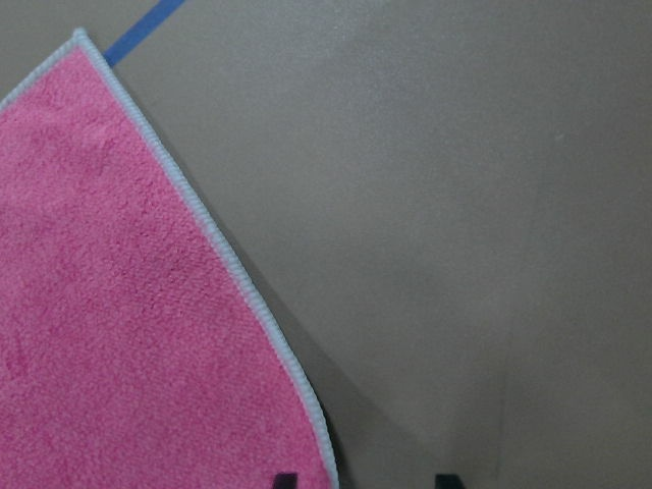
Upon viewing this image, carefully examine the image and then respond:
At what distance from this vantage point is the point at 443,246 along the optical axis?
174 mm

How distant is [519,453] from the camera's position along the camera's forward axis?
157 mm

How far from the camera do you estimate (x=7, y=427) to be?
203 mm

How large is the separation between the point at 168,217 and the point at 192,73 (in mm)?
68

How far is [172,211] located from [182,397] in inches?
3.04

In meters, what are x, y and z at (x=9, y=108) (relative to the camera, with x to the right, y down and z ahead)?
(-0.161, -0.068, 0.238)

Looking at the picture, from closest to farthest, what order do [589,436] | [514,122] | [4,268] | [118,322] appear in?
[589,436]
[514,122]
[118,322]
[4,268]

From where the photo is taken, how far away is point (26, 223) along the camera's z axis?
220 mm

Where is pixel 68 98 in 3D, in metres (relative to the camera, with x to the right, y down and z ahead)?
(-0.126, -0.070, 0.229)

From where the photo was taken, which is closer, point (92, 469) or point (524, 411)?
point (524, 411)

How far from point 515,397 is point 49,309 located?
0.195 metres

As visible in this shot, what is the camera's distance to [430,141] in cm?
18.2

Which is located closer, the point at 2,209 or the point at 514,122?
the point at 514,122

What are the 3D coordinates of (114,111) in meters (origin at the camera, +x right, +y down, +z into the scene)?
(-0.099, -0.061, 0.220)

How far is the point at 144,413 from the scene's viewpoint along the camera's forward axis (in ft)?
0.617

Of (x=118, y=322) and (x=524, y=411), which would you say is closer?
(x=524, y=411)

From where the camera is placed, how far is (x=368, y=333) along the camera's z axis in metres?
0.175

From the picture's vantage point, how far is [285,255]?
0.619ft

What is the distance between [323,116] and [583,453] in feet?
0.504

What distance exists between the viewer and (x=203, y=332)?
188 mm

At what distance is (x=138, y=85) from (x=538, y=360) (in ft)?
0.678

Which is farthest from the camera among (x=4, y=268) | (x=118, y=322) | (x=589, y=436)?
(x=4, y=268)

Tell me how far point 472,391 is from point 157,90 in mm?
186
